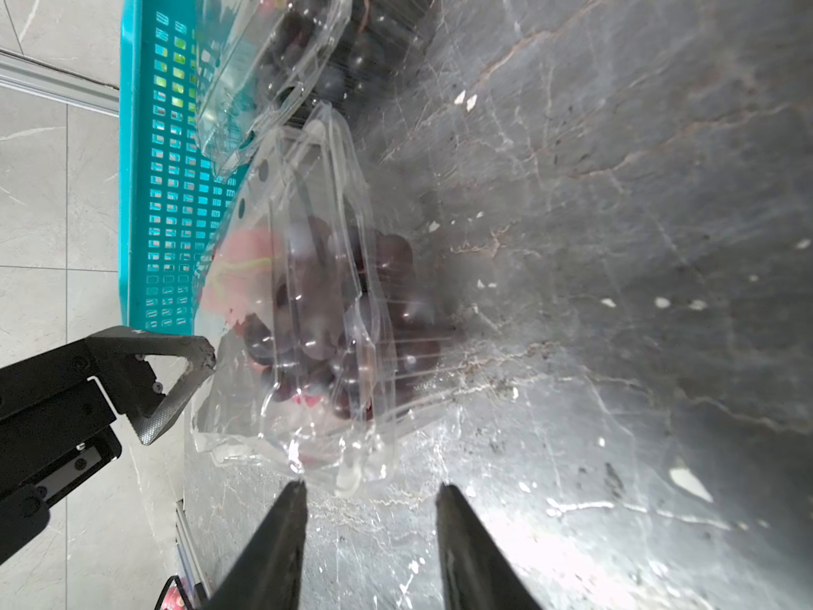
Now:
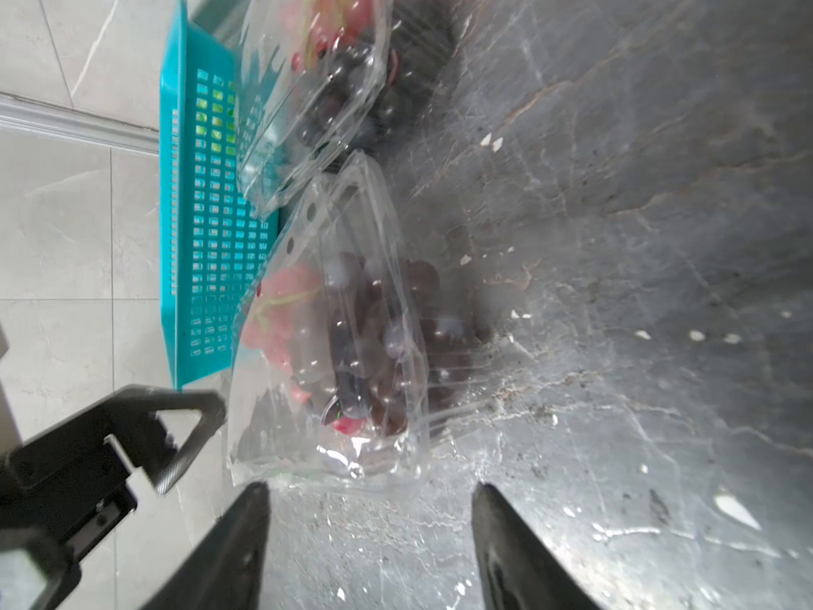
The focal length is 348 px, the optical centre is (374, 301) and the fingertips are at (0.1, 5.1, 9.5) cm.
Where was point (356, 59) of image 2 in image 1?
out of view
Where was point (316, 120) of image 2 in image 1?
[279, 65]
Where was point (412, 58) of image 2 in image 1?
[385, 0]
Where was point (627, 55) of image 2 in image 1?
[609, 2]
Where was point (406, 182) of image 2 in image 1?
[377, 145]
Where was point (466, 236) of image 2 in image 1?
[435, 202]
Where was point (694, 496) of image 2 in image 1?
[649, 469]
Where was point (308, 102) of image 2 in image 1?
[267, 38]
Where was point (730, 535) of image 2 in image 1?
[682, 508]
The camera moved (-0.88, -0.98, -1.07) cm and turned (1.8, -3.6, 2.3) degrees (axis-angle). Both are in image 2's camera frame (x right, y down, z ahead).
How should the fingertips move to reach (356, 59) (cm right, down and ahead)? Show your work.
Same point in image 1: out of view, so can't triangulate
Depth ≈ 14.3 cm
Right of the camera ≈ -0.7 cm
Down from the camera ≈ -9.3 cm
Offset = (right, down, depth) − fingertips = (-0.7, -9.3, 14.3) − (0.1, 5.1, 9.5) = (-0.8, -14.4, 4.8) cm
Between the fingers? no
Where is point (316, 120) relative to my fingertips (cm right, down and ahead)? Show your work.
Same point in image 1: (279, 65)
Lens distortion: small
With the camera's turn undone = (279, 65) rotated by (-1.8, 3.6, -2.3) degrees = (295, 88)
Parallax in y = 88 − 120 = -32 px
Pixels from centre = 88 − 301 = -213 px
Depth = (focal length × move down − pixels from centre × move ahead) / parallax = (348 × (-0.98) − (-213) × (-1.07)) / (-32) = (-341.04 − 227.91) / (-32) = -568.95 / (-32) = 17.8 cm
Right of the camera ≈ -3.0 cm
Down from the camera ≈ -8.6 cm
Offset = (right, down, depth) − fingertips = (-3.0, -8.6, 17.8) − (0.1, 5.1, 9.5) = (-3.1, -13.7, 8.3) cm
Between the fingers? no
